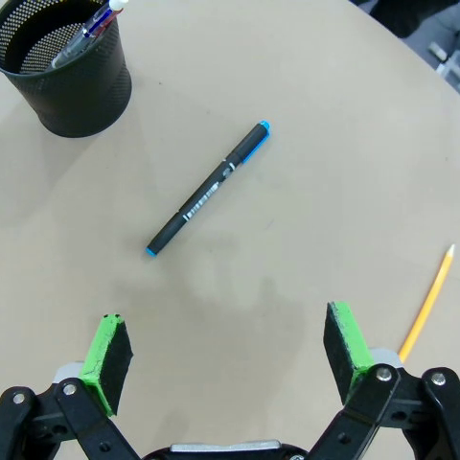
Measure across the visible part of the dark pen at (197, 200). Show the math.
True size ≈ 13.2 cm
Edges: (148, 254), (268, 123)
Size in the image = √((268 − 148)² + (254 − 123)²) = 178 px
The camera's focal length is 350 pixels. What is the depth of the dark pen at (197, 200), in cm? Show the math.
Depth = focal length × true size / size in the image = 350 × 13.2 / 178 = 26.0 cm
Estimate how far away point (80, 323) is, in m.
0.232
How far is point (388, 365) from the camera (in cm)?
8.9
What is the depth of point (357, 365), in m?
0.094
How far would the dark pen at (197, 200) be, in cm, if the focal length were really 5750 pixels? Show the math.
Depth = focal length × true size / size in the image = 5750 × 13.2 / 178 = 426.4 cm
